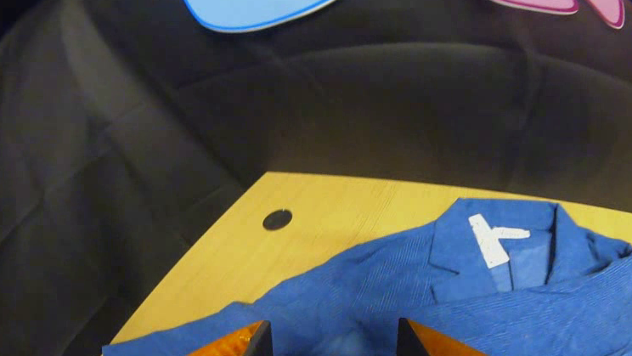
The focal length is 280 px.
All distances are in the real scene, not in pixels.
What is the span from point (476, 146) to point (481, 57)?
0.487 feet

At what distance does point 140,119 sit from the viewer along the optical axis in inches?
20.56

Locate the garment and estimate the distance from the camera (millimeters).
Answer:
(465, 312), 211 millimeters

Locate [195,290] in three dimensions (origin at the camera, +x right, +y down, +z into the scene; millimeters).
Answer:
(-188, 184, 351)

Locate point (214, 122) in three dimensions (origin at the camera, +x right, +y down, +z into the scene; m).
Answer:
(-0.215, -0.141, 0.544)

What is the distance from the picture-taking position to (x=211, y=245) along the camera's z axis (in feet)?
1.449

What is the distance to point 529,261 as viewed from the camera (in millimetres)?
234

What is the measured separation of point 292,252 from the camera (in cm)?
37.3

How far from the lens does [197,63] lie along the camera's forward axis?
0.432 metres

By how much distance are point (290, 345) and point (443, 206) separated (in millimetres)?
302

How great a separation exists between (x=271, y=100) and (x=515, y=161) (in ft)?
1.301

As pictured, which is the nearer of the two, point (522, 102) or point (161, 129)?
point (522, 102)

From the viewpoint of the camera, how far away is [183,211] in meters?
0.690

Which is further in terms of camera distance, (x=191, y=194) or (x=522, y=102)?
(x=191, y=194)

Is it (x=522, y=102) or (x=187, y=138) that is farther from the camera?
(x=187, y=138)

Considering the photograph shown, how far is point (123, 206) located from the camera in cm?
62.2

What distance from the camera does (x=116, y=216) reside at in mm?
626

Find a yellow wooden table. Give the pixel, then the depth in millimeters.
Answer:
[329,214], 427 millimeters

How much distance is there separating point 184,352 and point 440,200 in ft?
1.444
